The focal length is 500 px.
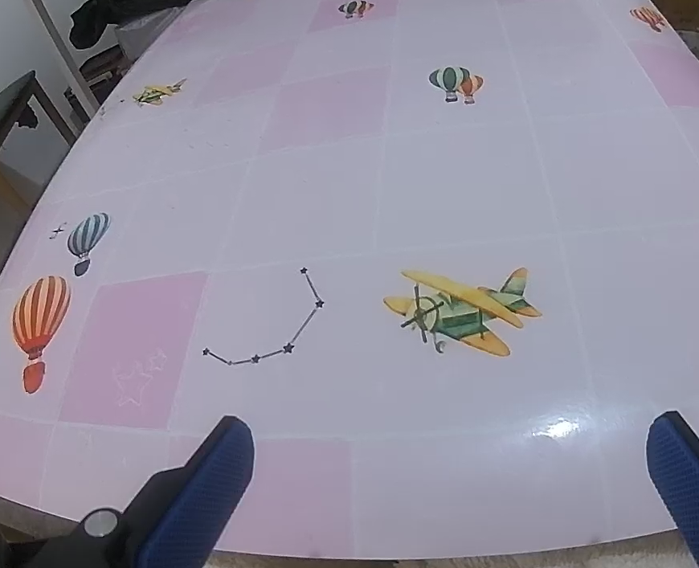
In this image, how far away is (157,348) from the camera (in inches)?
10.19

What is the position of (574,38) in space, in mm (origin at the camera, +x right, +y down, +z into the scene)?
(174, -203, 336)

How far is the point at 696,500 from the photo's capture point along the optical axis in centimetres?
6.9

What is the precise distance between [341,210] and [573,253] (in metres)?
0.130

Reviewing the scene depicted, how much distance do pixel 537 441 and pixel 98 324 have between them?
0.259 metres

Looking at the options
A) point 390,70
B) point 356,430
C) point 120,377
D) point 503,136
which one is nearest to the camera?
point 356,430

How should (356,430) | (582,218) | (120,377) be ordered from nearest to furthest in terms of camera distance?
(356,430), (582,218), (120,377)

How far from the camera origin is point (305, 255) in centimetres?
26.6

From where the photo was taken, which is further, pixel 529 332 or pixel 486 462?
pixel 529 332

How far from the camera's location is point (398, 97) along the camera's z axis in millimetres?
335

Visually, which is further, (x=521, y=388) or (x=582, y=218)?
(x=582, y=218)

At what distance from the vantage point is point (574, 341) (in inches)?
7.59

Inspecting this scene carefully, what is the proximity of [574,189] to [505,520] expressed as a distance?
17.5cm

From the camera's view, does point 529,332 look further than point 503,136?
No

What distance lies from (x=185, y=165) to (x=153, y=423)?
0.206 m

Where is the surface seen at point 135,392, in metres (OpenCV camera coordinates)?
(-0.118, 0.057, 0.245)

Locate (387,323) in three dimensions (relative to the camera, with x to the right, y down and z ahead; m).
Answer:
(0.017, 0.018, 0.226)

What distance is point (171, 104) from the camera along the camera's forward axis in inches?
17.30

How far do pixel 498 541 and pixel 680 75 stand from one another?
0.340 m

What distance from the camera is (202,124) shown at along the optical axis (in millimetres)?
393

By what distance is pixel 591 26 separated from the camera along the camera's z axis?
34.4cm

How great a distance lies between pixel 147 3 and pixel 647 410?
1.228 meters

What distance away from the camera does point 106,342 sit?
0.273 metres
